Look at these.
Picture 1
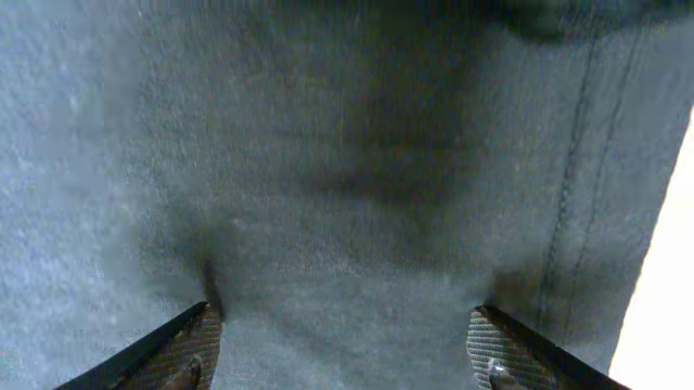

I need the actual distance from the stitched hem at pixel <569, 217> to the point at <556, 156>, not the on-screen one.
Approximately 1.6 cm.
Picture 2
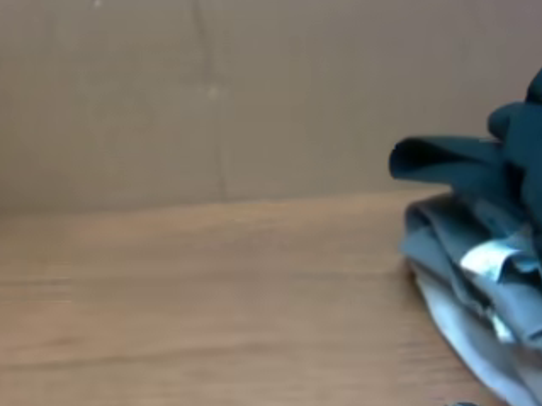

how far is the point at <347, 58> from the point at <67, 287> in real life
Looks like 35.5 cm.
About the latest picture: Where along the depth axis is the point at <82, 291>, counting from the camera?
Close to 49.6 cm.
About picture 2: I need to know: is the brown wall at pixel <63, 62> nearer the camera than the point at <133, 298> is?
no
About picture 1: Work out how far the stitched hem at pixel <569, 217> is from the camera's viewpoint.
Close to 8.1 cm.
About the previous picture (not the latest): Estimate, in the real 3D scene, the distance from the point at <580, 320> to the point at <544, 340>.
~3.4 cm
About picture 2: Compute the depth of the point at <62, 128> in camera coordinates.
About 61.3 cm.
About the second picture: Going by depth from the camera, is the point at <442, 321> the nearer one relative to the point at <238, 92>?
yes
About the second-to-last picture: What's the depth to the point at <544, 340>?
The depth is 6.9 cm.
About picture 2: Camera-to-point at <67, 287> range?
The depth is 50.4 cm.
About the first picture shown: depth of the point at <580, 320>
I'd say 9.3 cm.
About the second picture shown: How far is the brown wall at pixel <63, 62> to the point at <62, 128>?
I'd say 7.8 cm.
